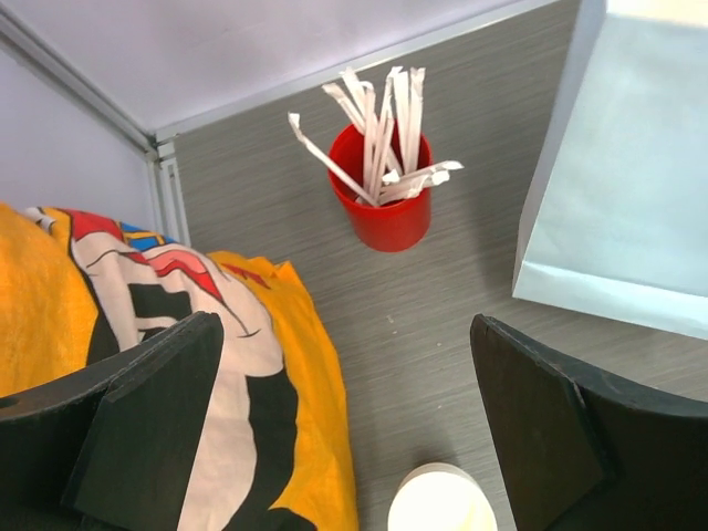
How far are the tips of the gripper jaws from the bag at (613, 227), in cm? Answer: 27.2
